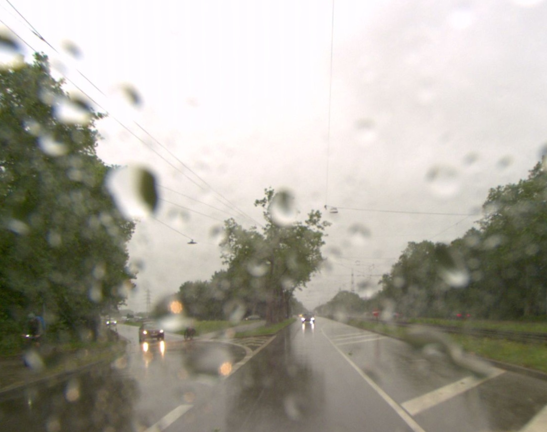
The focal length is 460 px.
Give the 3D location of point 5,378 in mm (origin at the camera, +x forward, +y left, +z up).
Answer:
(12345, 7346, -4458)

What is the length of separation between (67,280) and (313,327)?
48598 millimetres

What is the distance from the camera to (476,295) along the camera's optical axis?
70624 mm

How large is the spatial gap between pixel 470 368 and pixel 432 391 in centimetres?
560

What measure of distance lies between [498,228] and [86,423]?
5172cm

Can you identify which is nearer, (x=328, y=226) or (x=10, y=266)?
(x=10, y=266)

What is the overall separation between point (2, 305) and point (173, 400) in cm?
2059

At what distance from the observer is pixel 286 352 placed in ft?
60.3

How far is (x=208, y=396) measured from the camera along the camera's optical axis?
8970 millimetres

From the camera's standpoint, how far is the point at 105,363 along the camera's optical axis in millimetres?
16672

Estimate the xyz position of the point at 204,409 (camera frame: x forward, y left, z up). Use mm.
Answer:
(7710, 1239, -3428)

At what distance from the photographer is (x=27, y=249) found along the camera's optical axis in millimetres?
24264

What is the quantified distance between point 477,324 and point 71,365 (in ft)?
95.4

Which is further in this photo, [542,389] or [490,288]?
[490,288]

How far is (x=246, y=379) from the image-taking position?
11.0m

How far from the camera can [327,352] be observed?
17.3 metres

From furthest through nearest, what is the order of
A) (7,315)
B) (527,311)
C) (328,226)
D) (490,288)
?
(490,288) → (527,311) → (328,226) → (7,315)

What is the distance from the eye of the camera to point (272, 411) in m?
7.30

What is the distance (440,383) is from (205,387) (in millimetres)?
5353

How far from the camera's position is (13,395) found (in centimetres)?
974

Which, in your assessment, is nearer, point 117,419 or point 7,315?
point 117,419

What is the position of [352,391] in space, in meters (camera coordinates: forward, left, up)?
(8.71, -1.62, -3.54)

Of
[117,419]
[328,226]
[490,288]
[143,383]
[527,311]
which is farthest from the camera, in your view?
[490,288]
